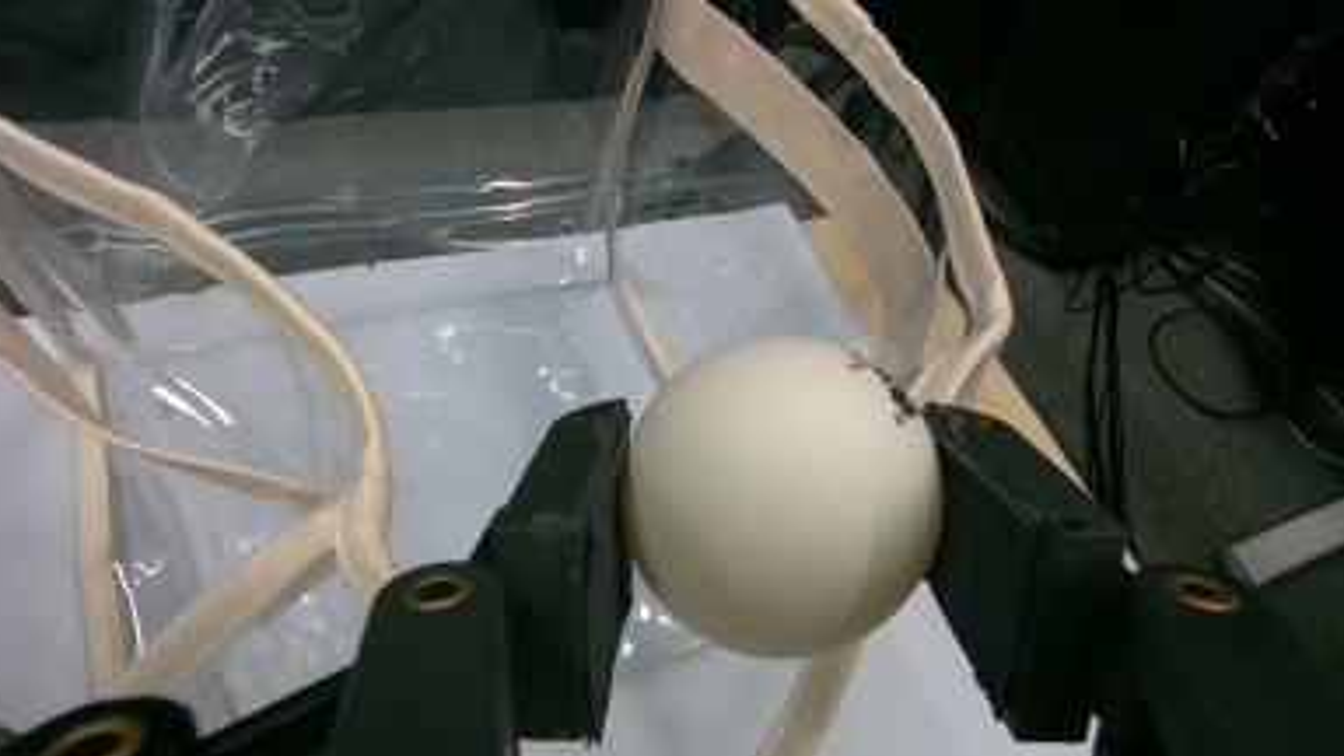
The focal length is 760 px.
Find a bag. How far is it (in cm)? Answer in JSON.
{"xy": [586, 218], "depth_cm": 42.6}
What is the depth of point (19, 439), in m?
0.300
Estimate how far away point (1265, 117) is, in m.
1.431
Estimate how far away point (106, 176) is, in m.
0.147
